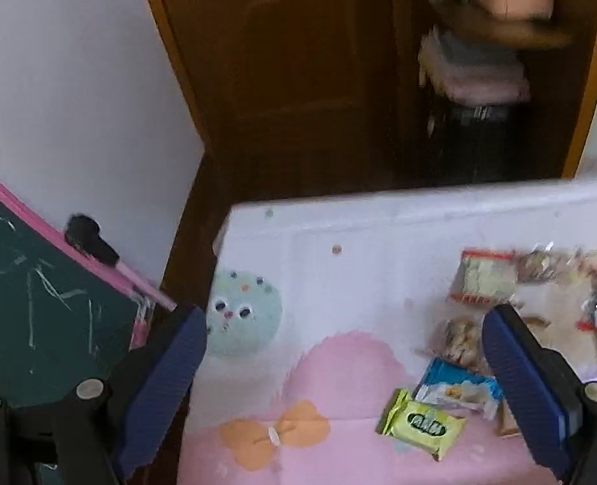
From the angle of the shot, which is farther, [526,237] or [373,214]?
[373,214]

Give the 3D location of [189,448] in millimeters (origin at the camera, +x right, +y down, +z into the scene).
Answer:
(-118, 219, 368)

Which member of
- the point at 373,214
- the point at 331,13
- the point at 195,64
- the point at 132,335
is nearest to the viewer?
the point at 373,214

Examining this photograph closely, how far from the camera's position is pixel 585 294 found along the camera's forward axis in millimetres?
363

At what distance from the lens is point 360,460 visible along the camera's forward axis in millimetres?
329

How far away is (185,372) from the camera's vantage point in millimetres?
104

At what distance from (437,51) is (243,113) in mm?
835

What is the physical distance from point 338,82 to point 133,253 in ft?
3.177

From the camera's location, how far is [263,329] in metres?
0.439

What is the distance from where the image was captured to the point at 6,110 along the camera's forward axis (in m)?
0.642

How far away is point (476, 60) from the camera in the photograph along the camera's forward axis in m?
1.012

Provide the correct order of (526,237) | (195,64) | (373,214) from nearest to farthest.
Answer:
(526,237) < (373,214) < (195,64)

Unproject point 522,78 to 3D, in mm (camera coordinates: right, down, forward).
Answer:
(648, -469, 946)

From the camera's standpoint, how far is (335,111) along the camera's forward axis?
153.7 cm

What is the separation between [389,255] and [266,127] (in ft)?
4.238

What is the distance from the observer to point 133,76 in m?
1.135

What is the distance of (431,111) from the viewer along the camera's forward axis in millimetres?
1246

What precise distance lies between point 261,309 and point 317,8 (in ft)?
3.783

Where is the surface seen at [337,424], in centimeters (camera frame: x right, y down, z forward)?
(3.4, 17.8, 35.6)

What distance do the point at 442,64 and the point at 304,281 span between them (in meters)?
0.895

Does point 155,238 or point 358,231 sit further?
point 155,238

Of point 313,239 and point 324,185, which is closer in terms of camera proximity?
point 313,239

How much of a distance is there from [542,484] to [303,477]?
0.224m
